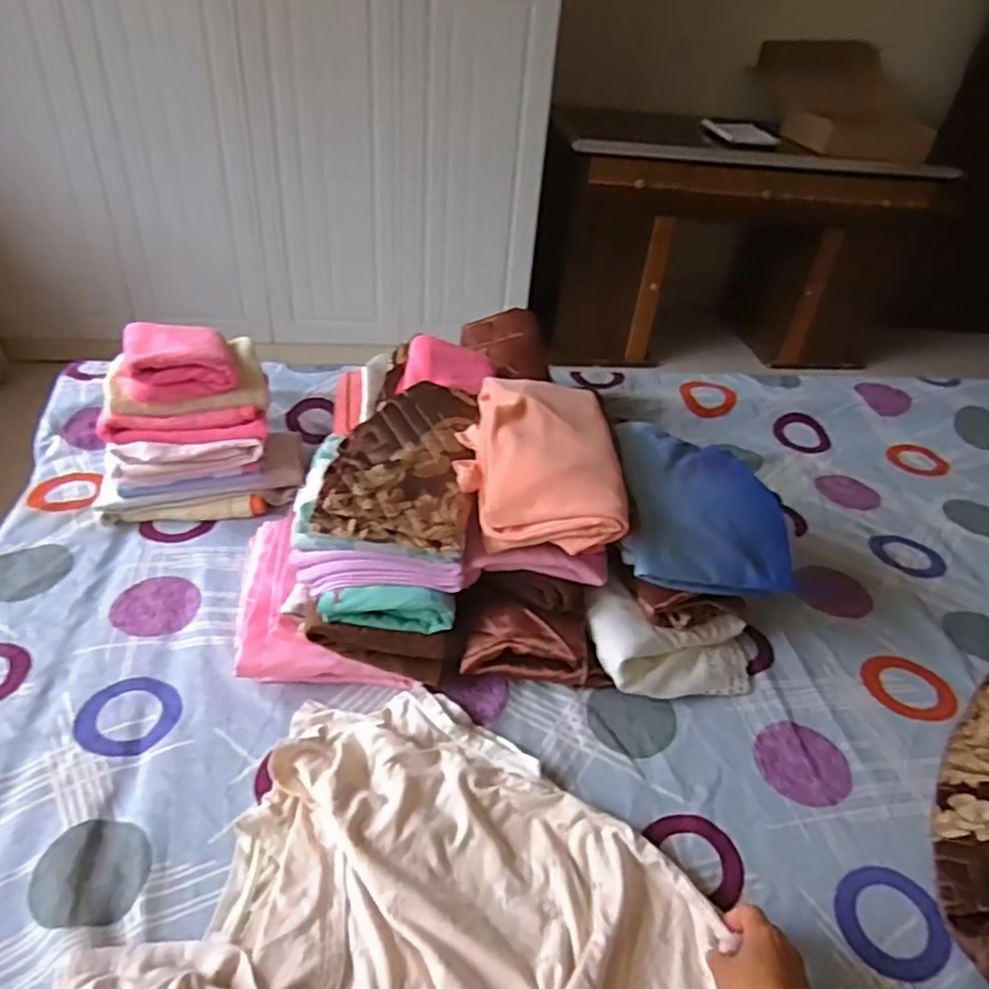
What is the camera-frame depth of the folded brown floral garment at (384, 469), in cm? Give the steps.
Edge pixels: (421, 383), (394, 544)
Actual size parallel to the image plane ≈ 17.1 cm
Size in pixels = sqrt((421 - 394)^2 + (544 - 383)^2) = 163 px
Focal length ≈ 720 px
Distance from the camera = focal length * actual size / size in pixels = 720 * 17.1 / 163 = 75.5 cm
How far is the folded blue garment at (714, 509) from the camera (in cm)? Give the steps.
Edge pixels: (622, 541), (789, 540)
Actual size parallel to the image plane ≈ 18.2 cm
Size in pixels = sqrt((789 - 622)^2 + (541 - 540)^2) = 167 px
Distance from the camera = focal length * actual size / size in pixels = 720 * 18.2 / 167 = 78.5 cm
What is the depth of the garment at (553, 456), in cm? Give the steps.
Edge pixels: (529, 379), (529, 546)
Actual size parallel to the image plane ≈ 17.2 cm
Size in pixels = 546 - 379 = 167 px
Distance from the camera = focal length * actual size / size in pixels = 720 * 17.2 / 167 = 74.2 cm
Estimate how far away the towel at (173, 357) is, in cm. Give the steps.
Edge pixels: (121, 365), (238, 365)
Actual size parallel to the image plane ≈ 14.4 cm
Size in pixels = 238 - 121 = 117 px
Distance from the camera = focal length * actual size / size in pixels = 720 * 14.4 / 117 = 88.6 cm
